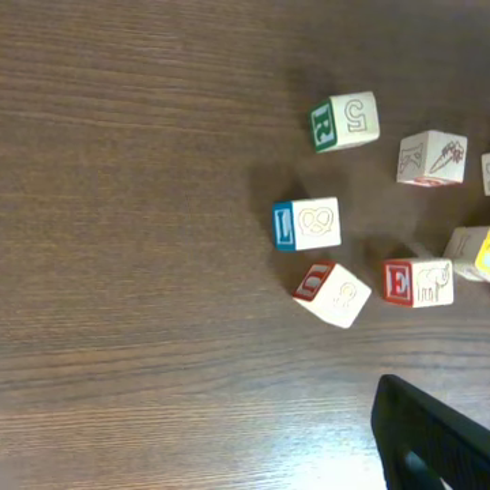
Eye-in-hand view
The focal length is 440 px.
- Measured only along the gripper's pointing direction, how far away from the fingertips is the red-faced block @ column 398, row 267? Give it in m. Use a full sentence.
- The along-axis distance from the fingertips to the red-faced block @ column 398, row 267 works out to 0.191 meters.
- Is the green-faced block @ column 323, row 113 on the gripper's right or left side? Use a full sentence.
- Relative to my fingers, the green-faced block @ column 323, row 113 is on my right.
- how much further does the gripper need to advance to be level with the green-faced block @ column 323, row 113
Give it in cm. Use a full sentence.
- Measured along the approach axis, the fingertips are short of the green-faced block @ column 323, row 113 by 22.1 centimeters.
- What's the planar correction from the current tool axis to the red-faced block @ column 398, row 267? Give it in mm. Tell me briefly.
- Go 145 millimeters right and 72 millimeters down.
